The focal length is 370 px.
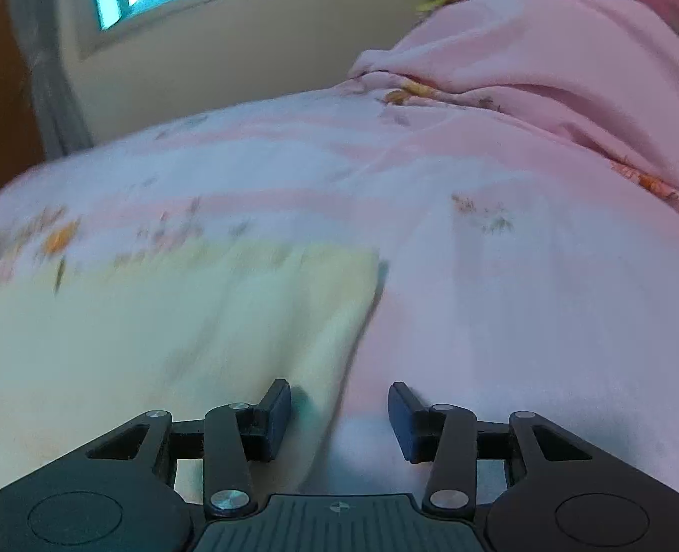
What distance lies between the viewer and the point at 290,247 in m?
0.242

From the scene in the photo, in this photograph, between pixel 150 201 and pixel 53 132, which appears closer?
pixel 150 201

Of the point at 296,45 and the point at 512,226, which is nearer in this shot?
the point at 512,226

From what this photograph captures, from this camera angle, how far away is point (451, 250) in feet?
0.698

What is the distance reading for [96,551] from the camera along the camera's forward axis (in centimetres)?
3.4

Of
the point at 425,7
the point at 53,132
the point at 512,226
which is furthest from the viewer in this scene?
the point at 53,132

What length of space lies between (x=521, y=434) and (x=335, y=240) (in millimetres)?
181

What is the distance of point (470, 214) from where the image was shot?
0.785 feet

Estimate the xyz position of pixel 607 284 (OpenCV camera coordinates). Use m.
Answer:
(0.155, 0.002, 0.175)

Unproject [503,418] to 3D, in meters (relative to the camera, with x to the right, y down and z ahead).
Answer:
(0.065, 0.055, 0.128)

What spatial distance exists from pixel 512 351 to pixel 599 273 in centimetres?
8.9

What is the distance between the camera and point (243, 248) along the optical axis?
25.1 centimetres

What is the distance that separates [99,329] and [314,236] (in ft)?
0.517

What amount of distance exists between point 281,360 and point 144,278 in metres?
0.142

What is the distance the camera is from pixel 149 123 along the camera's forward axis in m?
1.460

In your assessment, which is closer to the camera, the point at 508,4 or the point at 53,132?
the point at 508,4

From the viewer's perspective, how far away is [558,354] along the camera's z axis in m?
0.147

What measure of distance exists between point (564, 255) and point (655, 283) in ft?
0.221

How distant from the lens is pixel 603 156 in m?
0.263

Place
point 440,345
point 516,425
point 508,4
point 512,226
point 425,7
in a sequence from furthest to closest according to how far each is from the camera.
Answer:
point 425,7 > point 508,4 > point 512,226 > point 440,345 > point 516,425

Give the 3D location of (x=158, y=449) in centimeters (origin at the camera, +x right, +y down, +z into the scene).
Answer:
(-4.0, 3.7, 6.8)

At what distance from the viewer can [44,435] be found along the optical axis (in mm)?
140

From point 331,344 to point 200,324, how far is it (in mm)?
79
